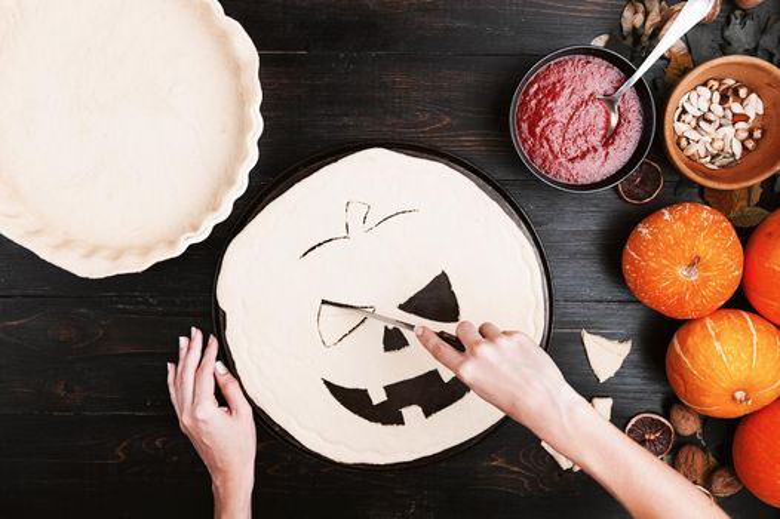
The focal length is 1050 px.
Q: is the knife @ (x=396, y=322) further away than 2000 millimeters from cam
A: no
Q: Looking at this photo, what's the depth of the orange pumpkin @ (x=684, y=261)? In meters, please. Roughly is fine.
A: The orange pumpkin @ (x=684, y=261) sits about 0.91 meters away.
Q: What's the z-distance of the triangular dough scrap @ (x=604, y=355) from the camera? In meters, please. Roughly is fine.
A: 0.99 meters, roughly.
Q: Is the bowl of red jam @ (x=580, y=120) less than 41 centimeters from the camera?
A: no
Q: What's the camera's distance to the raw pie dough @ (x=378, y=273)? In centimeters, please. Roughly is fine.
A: Estimated at 97 centimeters.
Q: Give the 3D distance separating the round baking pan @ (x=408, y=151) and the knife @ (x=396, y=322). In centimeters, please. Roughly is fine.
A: About 16 centimeters, straight-line.
